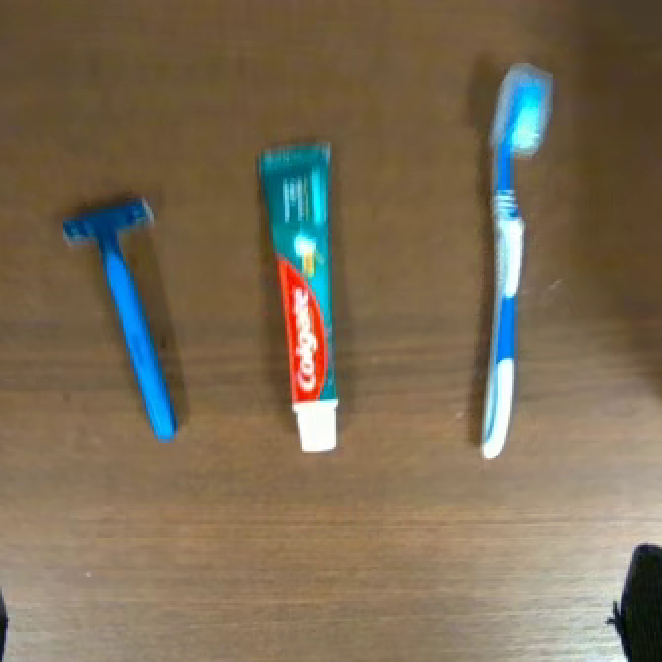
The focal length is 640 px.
Input: Is the toothpaste tube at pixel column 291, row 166 on the gripper's right or left side?
Output: Left
Input: How far are the fingers' ends from the blue toothbrush at pixel column 520, row 121?
Output: About 11.1 inches
Input: Is the blue razor at pixel column 129, row 216 leftwards compared to the claw?
Output: Yep
Input: How far forward must the end effector still travel before its fingertips draw level with the blue razor at pixel column 129, row 216?
Output: About 9.4 inches
Input: How far off is the toothpaste tube from whoever took this picture?
Output: About 12.3 inches
